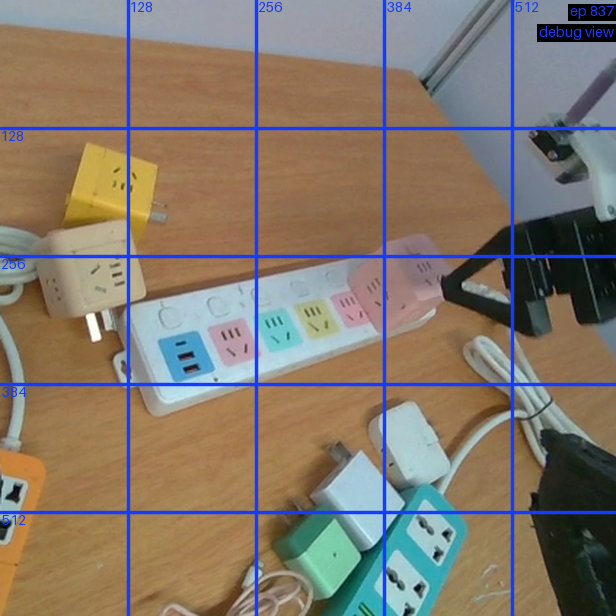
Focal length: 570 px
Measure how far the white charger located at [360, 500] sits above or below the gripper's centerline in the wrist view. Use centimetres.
25.6 cm down.

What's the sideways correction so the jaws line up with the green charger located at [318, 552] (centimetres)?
3.5 cm right.

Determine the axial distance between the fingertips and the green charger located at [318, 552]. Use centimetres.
18.0 cm.

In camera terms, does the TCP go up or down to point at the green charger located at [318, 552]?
Down.

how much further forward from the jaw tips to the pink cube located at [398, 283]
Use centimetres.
34.7 cm.

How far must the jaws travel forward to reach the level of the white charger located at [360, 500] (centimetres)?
21.9 cm.

